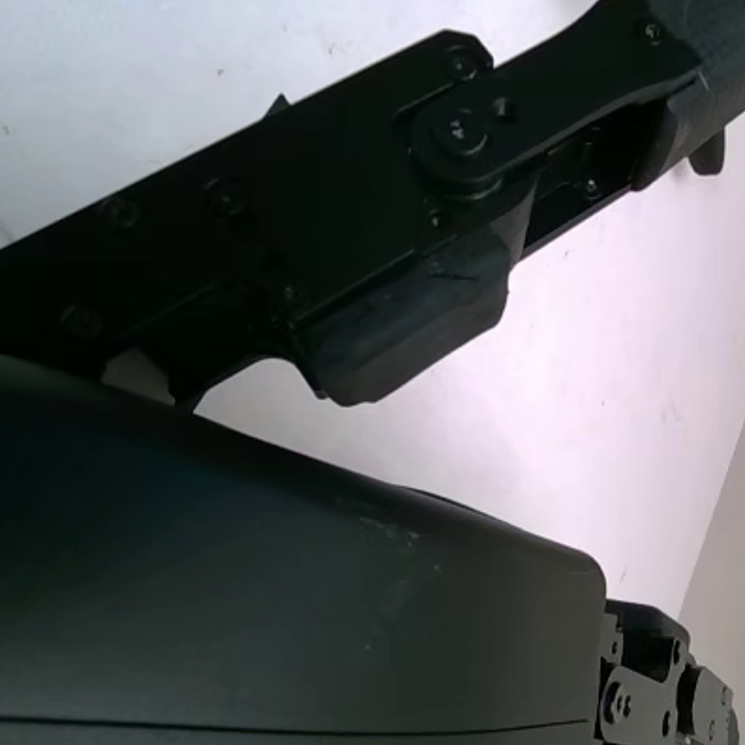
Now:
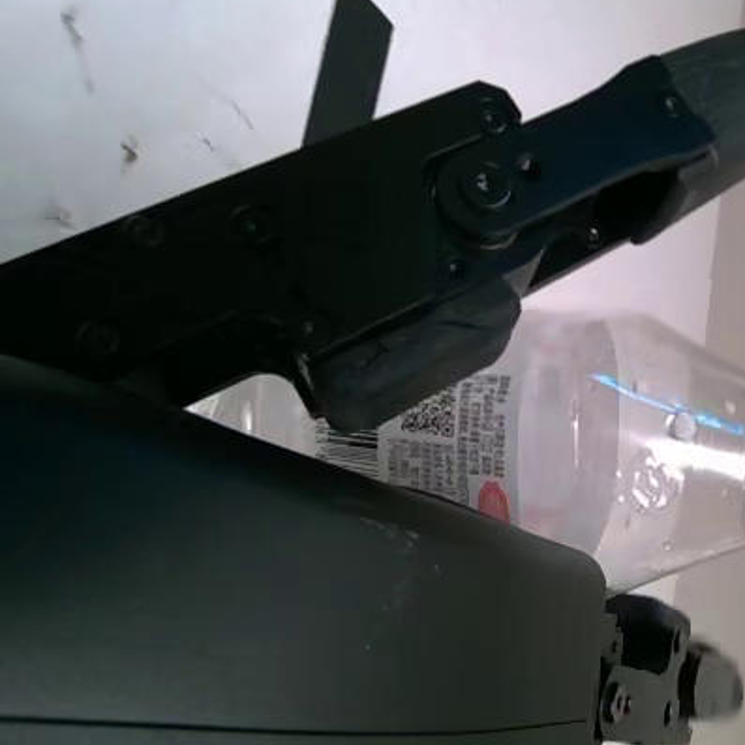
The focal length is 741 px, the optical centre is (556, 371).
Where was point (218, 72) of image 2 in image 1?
out of view
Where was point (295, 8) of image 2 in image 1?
[176, 85]
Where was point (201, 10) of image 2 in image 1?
out of view
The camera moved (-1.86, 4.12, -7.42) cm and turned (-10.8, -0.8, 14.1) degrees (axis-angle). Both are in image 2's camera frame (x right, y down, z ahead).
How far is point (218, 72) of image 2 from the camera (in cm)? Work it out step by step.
Same point in image 1: out of view, so can't triangulate
Depth by eye: about 20.2 cm
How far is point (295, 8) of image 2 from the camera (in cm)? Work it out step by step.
Same point in image 1: (176, 85)
Lens distortion: small
Without the rotation = (176, 85) rotated by (10.8, 0.8, -14.1) degrees = (78, 27)
Shift in x = 78 - 295 = -217 px
Pixels from centre = 78 - 556 = -478 px
Depth = (focal length * move right - pixels from centre * move ahead) / shift = (741 * (-1.86) - (-478) * (-7.42)) / (-217) = (-1378.26 - 3546.76) / (-217) = -4925.02 / (-217) = 22.7 cm
